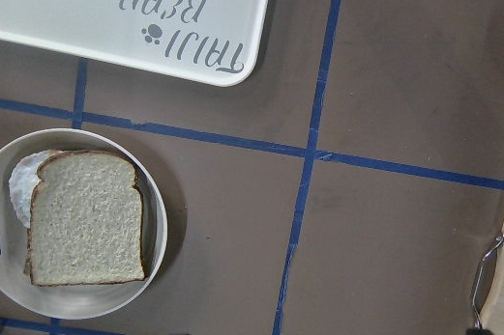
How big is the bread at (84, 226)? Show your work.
Real size ≈ 13.4 cm
Edges: (82, 150), (87, 282)
Size in the image = √((87 − 82)² + (282 − 150)²) = 132 px
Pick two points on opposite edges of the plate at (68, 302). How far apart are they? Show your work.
Real size ≈ 20.1 cm
Edges: (74, 129), (74, 319)
Size in the image = 319 − 129 = 190 px
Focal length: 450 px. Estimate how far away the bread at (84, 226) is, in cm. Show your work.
Distance = focal length × real size / size in the image = 450 × 13.4 / 132 = 45.7 cm
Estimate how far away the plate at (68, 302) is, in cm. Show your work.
Distance = focal length × real size / size in the image = 450 × 20.1 / 190 = 47.6 cm
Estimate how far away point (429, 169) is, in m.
0.485
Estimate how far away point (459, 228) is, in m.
0.494
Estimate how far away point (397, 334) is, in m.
0.510
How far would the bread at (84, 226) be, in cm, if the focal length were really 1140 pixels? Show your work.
Distance = focal length × real size / size in the image = 1140 × 13.4 / 132 = 115.7 cm
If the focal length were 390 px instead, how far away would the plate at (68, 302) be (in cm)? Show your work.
Distance = focal length × real size / size in the image = 390 × 20.1 / 190 = 41.3 cm
